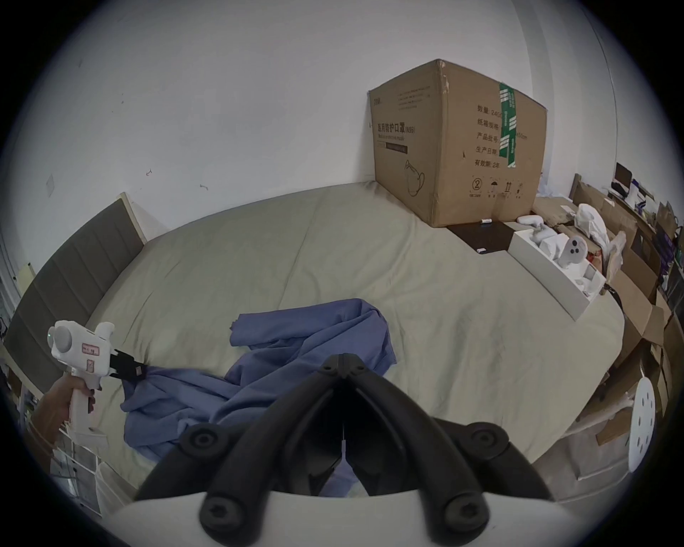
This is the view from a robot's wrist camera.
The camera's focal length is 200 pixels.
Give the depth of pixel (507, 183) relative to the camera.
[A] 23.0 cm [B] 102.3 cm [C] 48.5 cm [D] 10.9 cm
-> [C]
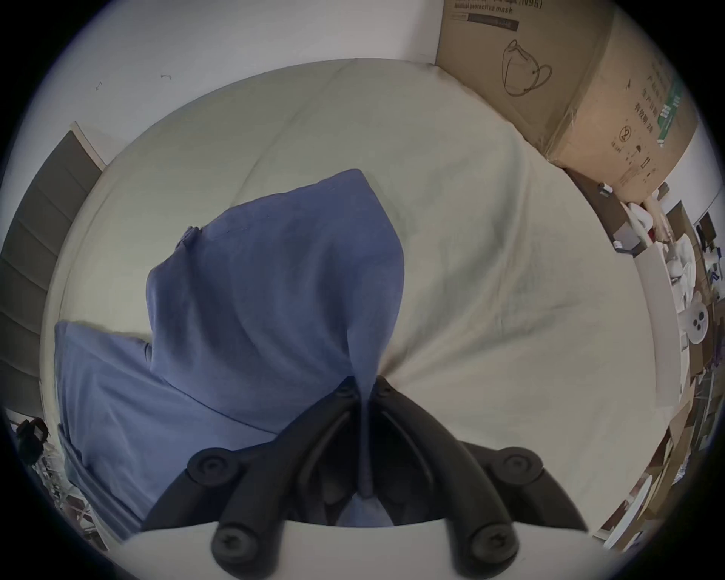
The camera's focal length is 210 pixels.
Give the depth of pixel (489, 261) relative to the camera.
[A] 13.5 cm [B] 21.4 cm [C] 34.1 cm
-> [A]
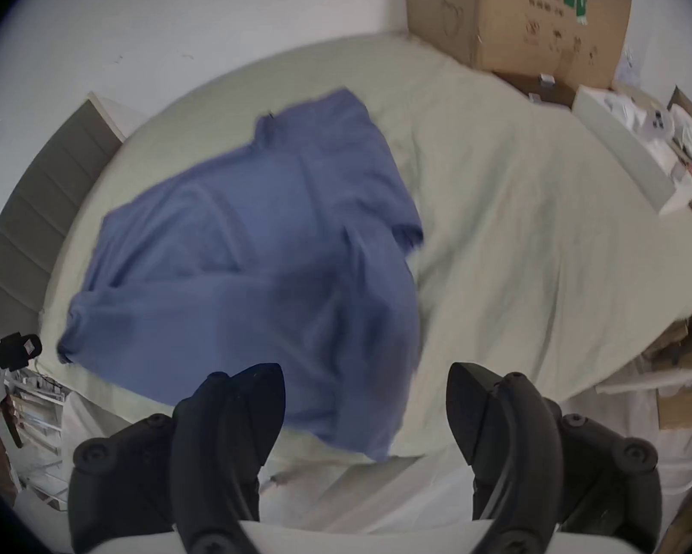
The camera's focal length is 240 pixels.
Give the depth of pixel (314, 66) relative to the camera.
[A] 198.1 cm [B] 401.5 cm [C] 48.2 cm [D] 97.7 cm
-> [C]
